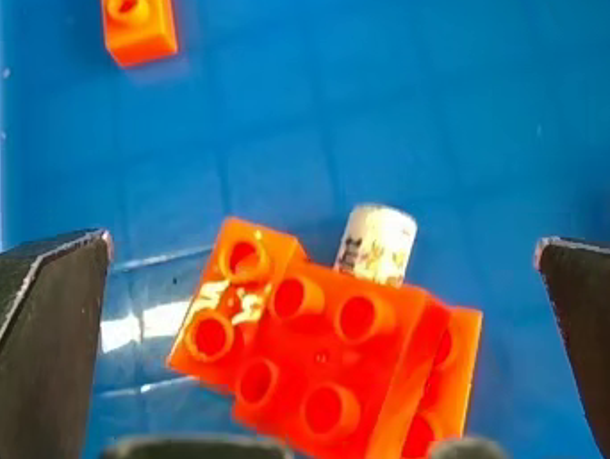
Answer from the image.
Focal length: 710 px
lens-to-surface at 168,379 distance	6.0 inches
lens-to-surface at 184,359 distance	5.1 inches
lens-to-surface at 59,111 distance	7.0 inches
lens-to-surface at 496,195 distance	6.0 inches
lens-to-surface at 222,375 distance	5.0 inches
